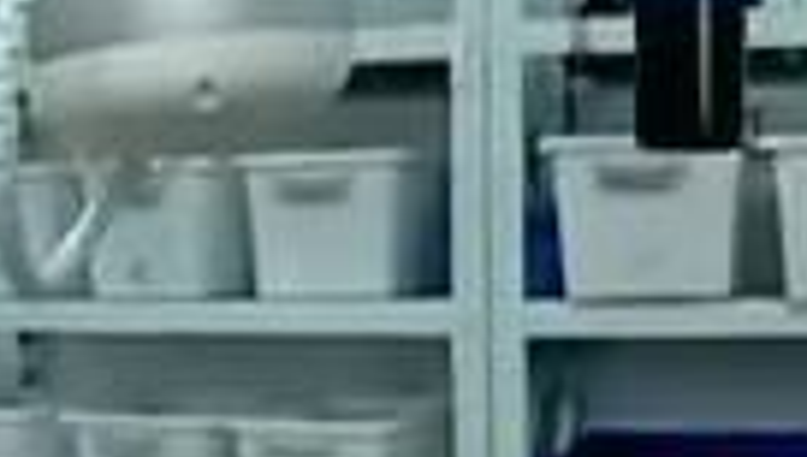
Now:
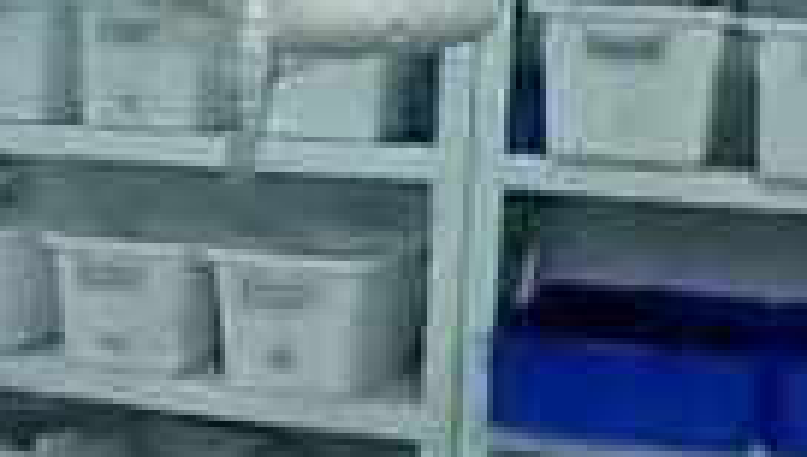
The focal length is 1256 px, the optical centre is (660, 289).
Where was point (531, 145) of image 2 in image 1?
[550, 289]
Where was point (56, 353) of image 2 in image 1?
out of view
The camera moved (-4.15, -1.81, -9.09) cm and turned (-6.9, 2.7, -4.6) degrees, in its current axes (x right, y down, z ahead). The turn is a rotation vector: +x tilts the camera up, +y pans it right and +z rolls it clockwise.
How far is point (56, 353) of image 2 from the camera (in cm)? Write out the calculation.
Same point in image 1: out of view, so can't triangulate
Depth by eye ≈ 211.5 cm
